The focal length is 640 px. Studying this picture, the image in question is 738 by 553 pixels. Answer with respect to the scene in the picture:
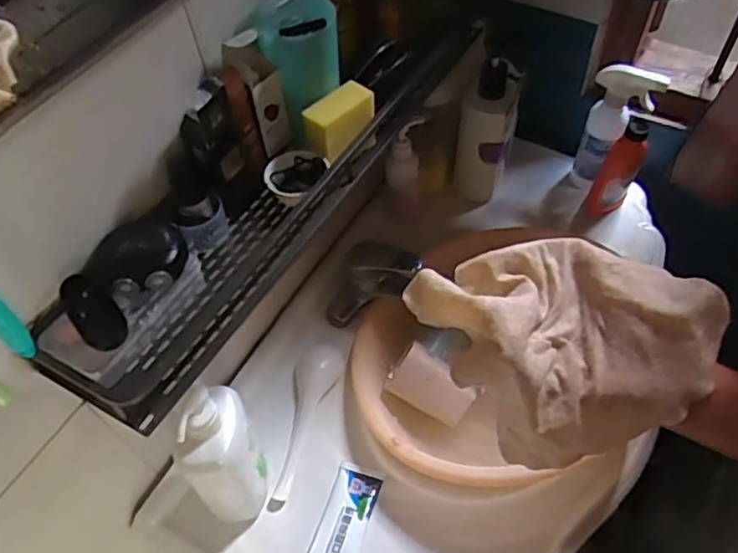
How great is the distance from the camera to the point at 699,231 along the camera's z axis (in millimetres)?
919

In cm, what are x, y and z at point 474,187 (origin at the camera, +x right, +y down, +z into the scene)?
(16.1, -13.5, 96.8)

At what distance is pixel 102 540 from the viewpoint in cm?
128.2

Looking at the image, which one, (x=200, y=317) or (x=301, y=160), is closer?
(x=200, y=317)

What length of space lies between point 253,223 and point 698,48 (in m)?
0.78

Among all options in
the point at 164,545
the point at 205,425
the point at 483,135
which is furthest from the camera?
the point at 483,135

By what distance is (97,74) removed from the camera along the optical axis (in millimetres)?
499

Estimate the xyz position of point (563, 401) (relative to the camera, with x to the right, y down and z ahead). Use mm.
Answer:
(147, 94, 478)

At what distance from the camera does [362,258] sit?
82.7 cm

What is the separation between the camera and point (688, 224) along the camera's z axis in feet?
3.10

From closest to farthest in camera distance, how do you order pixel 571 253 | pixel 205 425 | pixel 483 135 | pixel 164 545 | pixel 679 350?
1. pixel 679 350
2. pixel 571 253
3. pixel 205 425
4. pixel 164 545
5. pixel 483 135

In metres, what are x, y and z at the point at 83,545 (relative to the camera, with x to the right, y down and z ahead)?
(-0.549, 0.519, 1.270)

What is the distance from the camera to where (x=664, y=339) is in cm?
46.8

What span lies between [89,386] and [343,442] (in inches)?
14.27

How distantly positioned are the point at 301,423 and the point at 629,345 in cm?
44.6

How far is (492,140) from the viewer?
0.89 m

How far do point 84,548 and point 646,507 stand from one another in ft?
3.58

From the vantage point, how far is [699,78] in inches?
36.10

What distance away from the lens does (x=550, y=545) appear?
70.5 cm

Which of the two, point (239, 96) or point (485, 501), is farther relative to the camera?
point (485, 501)

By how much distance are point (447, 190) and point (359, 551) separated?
521 millimetres

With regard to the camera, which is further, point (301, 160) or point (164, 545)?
point (164, 545)

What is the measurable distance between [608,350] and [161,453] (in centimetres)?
50.6
